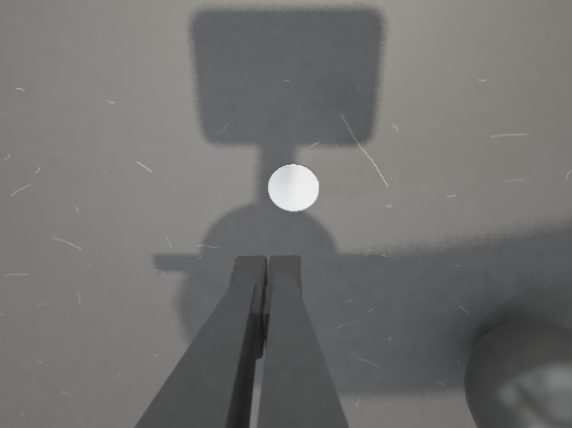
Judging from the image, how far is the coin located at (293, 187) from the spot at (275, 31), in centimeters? Somewhere around 6.2 cm.
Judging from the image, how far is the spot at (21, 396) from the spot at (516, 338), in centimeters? Somewhere around 28.5 cm.
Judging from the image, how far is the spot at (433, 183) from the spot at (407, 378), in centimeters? Somewhere around 12.3 cm.
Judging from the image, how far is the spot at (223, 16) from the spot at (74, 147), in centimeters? Somewhere around 8.4 cm.
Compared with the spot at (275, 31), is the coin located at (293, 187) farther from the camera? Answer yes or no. Yes
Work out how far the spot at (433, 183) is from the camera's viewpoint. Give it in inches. 6.5 in from the camera.
